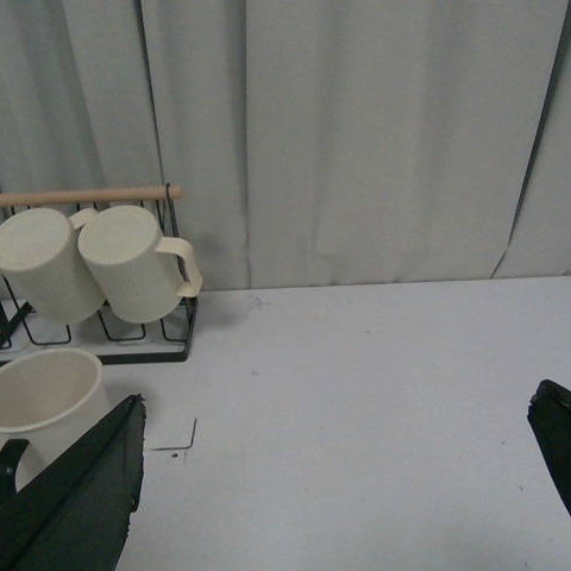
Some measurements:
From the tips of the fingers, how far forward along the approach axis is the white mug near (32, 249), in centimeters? Around 31.2 cm forward.
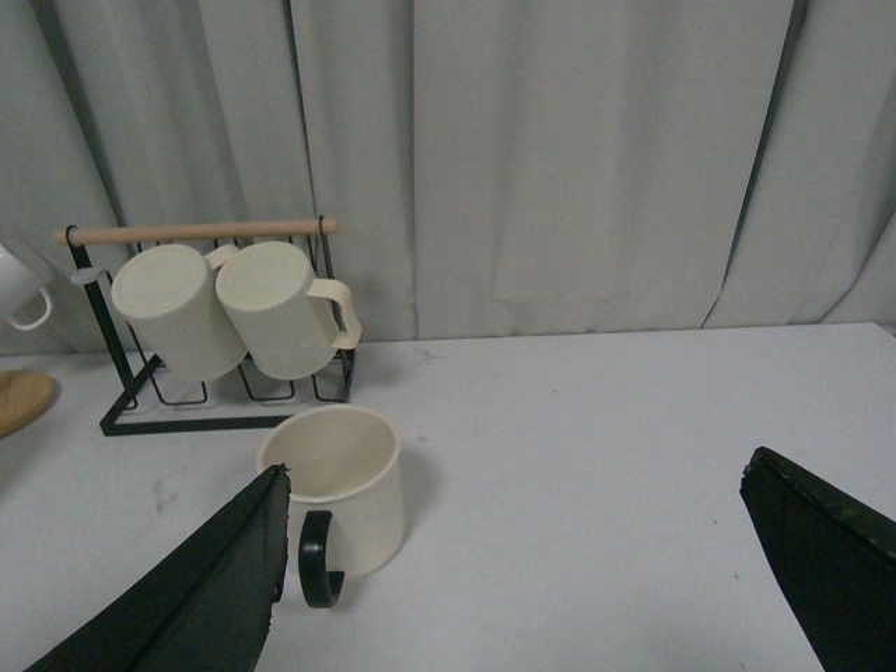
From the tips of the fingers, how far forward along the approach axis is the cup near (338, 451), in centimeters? Around 25.6 cm forward.
